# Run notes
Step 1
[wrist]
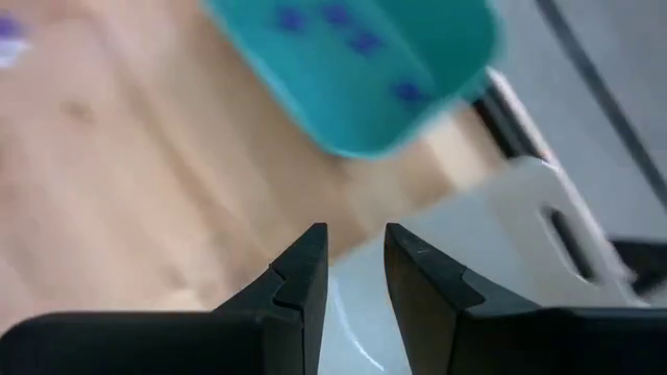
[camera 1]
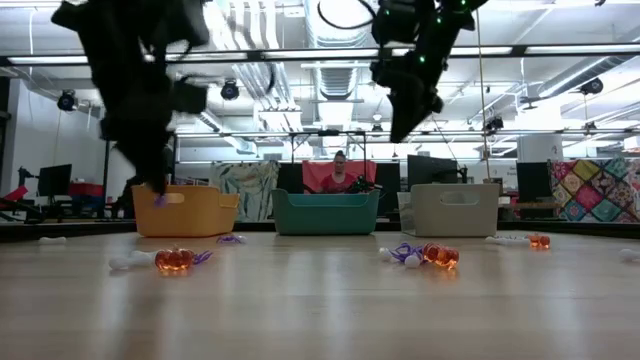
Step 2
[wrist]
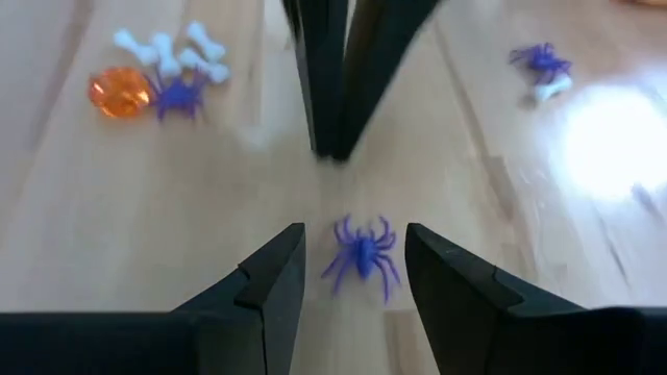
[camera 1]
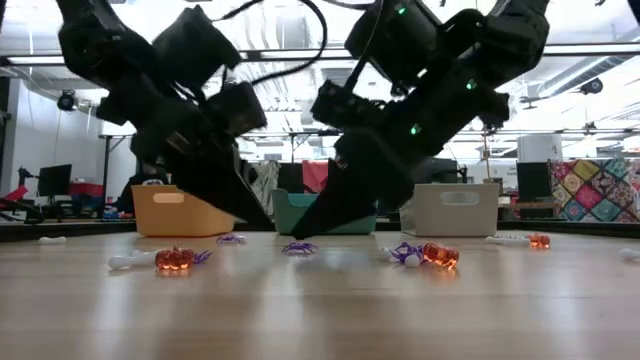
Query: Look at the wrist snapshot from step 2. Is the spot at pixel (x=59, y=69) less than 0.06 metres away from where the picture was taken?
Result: No
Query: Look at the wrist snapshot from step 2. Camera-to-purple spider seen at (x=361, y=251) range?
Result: Somewhere near 0.13 metres.
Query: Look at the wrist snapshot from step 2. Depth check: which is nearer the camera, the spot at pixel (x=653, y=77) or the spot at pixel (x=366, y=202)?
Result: The spot at pixel (x=366, y=202) is nearer.
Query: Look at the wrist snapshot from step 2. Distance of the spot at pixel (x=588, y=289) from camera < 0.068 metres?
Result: No
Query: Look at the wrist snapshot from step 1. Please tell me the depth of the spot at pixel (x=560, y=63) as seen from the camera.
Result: It's about 1.30 metres away.
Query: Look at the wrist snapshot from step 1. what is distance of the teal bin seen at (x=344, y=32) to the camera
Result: Roughly 0.28 metres.
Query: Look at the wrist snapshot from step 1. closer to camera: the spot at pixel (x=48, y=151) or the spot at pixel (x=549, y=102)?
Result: Should be the spot at pixel (x=48, y=151).
